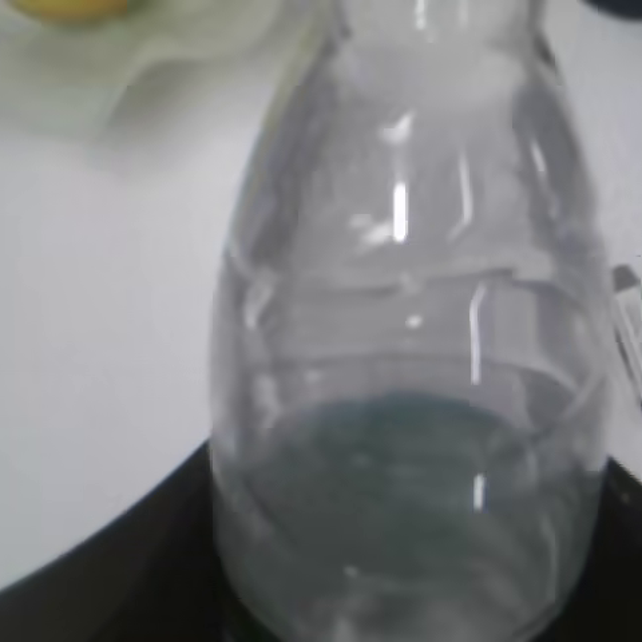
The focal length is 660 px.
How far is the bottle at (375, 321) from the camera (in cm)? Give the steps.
True span ≈ 16.1 cm
Edge pixels: (214, 321), (607, 321)
Span in pixels = 607 − 214 = 393 px
Depth = focal length × true span / span in pixels = 660 × 16.1 / 393 = 27.0 cm
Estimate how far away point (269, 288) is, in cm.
27.0
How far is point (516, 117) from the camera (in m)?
0.271
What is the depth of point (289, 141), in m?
0.277
